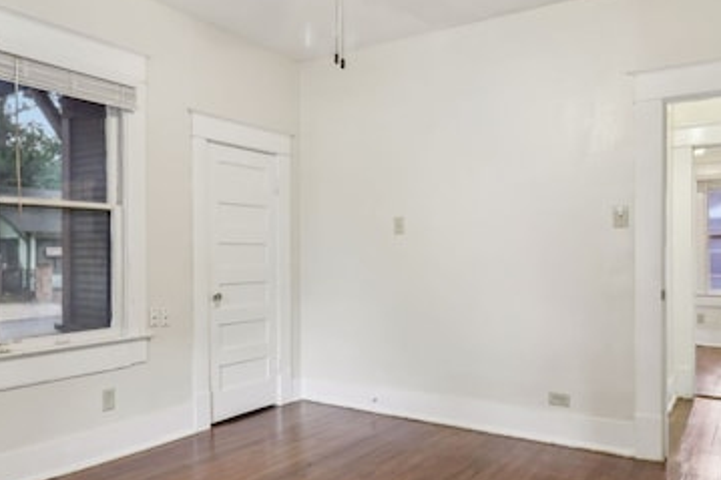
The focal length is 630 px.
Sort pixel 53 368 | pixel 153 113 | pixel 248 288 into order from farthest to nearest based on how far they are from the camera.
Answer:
pixel 248 288, pixel 153 113, pixel 53 368

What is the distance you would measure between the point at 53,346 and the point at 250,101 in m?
2.31

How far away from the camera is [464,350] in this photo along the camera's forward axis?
14.6 feet

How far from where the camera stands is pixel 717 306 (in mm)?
8857

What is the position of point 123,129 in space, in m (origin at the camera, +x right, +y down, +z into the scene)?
(-1.46, -0.68, 3.76)

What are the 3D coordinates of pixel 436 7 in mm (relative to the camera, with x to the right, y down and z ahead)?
(478, -1501, 4142)

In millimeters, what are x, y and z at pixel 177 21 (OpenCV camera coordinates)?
(-1217, -1444, 4092)

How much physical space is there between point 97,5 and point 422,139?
7.69ft

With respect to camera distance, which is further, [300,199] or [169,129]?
[300,199]

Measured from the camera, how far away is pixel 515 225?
4277mm

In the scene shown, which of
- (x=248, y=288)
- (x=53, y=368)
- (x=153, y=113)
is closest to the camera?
(x=53, y=368)

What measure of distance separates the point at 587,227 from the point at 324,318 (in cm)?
213

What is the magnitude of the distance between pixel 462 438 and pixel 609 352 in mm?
1062

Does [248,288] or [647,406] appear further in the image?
[248,288]

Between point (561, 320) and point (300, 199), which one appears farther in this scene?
point (300, 199)

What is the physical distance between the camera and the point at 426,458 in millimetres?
3690

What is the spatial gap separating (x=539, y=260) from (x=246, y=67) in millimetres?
2514

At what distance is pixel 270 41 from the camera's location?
467cm

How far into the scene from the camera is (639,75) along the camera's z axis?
12.8ft

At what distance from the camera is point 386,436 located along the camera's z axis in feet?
13.5

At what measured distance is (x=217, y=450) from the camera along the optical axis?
3761 millimetres

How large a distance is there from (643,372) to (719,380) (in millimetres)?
3209

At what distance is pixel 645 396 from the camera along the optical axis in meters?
3.79
